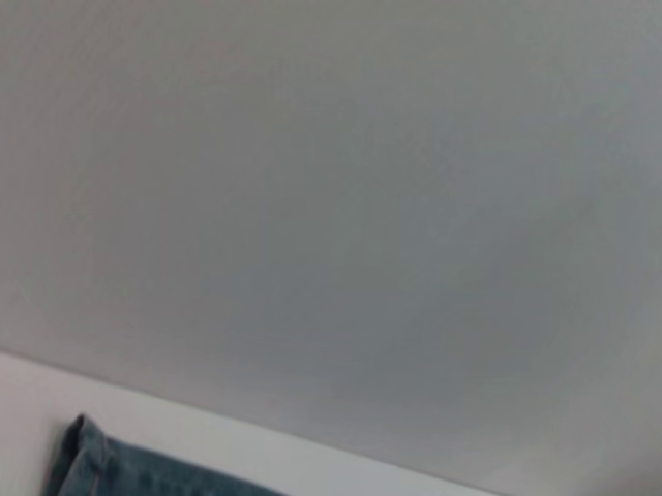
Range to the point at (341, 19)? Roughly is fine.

The depth is 0.29 m.

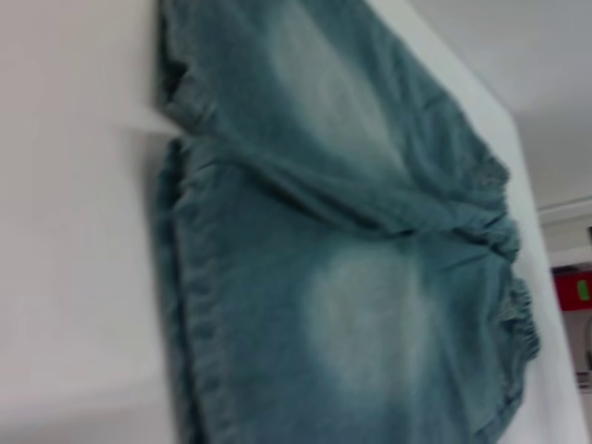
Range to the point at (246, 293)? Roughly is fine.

The depth is 0.24 m.

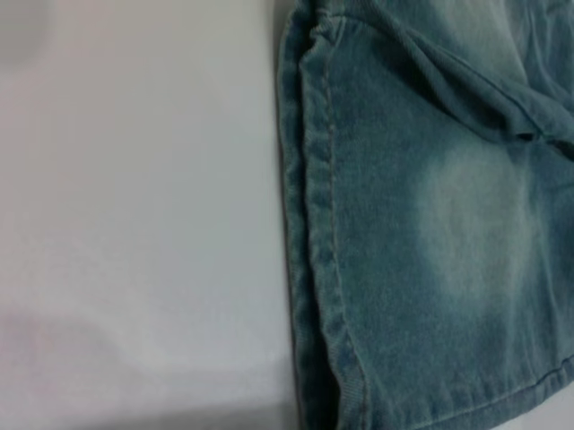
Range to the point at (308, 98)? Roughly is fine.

The depth is 0.19 m.

